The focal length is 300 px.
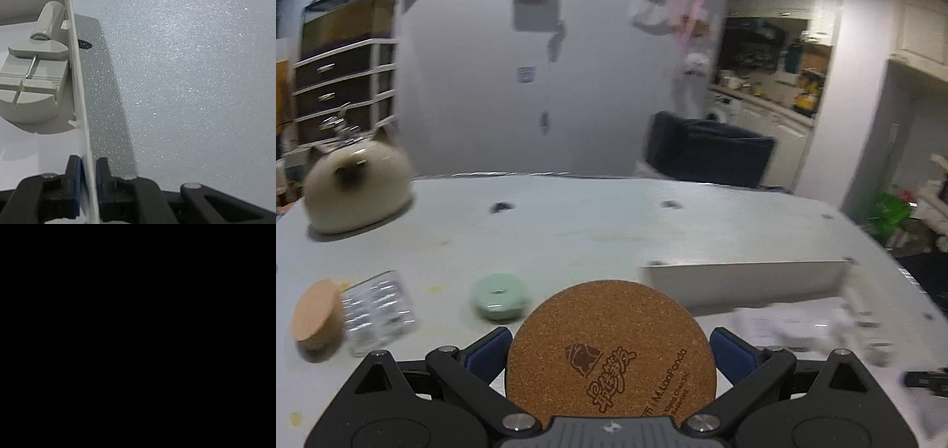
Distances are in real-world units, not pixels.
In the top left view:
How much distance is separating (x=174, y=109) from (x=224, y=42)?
95mm

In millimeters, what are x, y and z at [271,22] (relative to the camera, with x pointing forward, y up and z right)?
(289, 92, 147)

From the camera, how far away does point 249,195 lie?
167mm

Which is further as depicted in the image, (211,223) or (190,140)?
(190,140)

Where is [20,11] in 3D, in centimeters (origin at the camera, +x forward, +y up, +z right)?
(25.1, 9.5, -10.9)

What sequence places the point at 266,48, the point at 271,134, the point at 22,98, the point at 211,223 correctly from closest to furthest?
the point at 211,223 → the point at 22,98 → the point at 271,134 → the point at 266,48

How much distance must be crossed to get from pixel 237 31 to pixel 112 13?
122 millimetres

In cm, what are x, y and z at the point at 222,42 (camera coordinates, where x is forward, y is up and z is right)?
(25.7, 6.2, 7.8)

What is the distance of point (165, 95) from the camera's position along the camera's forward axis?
21.1 centimetres

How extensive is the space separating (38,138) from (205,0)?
232 mm

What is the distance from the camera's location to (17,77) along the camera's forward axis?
188 mm

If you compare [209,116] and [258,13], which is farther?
[258,13]

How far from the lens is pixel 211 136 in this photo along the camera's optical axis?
19.2cm

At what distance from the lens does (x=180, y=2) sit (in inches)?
11.58

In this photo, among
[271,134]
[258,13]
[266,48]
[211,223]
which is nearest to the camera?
[211,223]

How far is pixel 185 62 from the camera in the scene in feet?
0.771

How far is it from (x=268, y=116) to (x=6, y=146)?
0.183 m

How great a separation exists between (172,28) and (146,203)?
21.1 cm

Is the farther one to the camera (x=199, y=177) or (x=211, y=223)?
(x=199, y=177)

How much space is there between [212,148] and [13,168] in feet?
0.405

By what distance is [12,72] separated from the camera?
0.189 m

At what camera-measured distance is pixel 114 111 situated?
0.653 ft

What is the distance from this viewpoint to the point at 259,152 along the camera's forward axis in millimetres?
187
